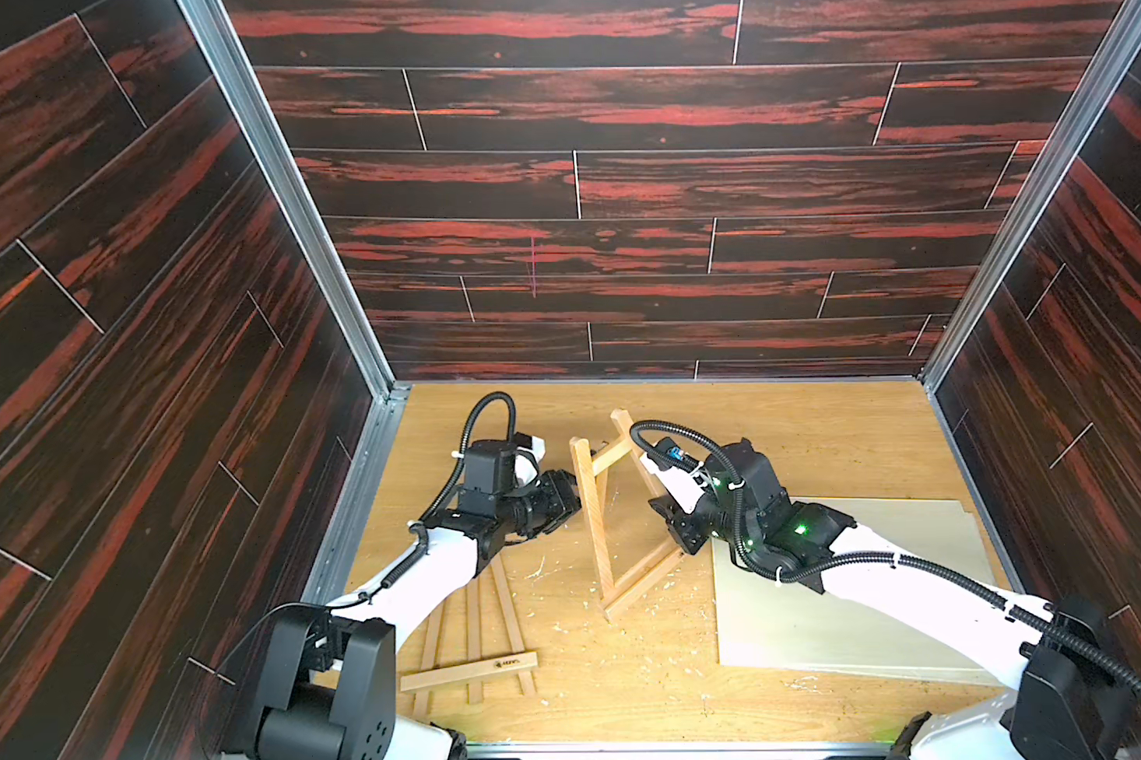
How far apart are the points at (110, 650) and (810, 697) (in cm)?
86.4
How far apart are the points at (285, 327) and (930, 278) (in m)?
1.13
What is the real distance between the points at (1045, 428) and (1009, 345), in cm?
17.9
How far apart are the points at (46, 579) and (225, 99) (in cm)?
65.3
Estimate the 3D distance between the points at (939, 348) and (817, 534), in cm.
79.1
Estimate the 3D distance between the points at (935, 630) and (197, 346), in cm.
89.9
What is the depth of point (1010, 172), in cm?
90.4
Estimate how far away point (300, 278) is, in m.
0.97
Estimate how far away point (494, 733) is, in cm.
80.3
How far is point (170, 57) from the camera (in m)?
0.70
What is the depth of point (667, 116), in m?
0.82
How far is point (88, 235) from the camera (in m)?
0.59
